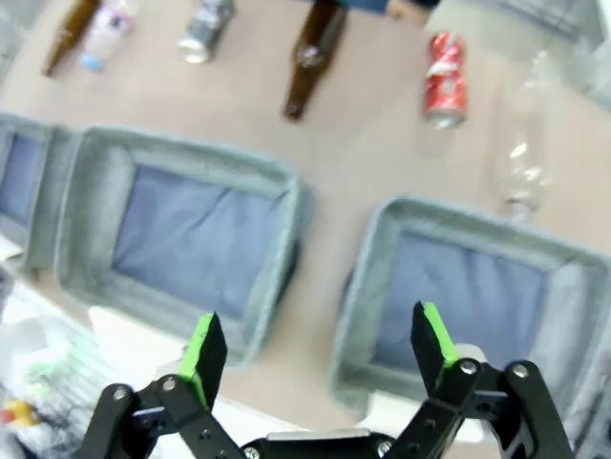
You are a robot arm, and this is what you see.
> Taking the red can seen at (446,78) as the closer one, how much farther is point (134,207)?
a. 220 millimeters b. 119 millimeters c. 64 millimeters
c
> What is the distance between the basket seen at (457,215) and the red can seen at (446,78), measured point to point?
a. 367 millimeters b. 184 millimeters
b
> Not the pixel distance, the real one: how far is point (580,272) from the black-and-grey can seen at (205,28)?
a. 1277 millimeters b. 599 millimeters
b
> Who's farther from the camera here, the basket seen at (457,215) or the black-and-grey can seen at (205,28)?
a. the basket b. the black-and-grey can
b
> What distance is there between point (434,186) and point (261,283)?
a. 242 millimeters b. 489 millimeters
a
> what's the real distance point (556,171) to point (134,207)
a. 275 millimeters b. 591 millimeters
b
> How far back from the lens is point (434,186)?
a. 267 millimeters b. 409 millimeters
b
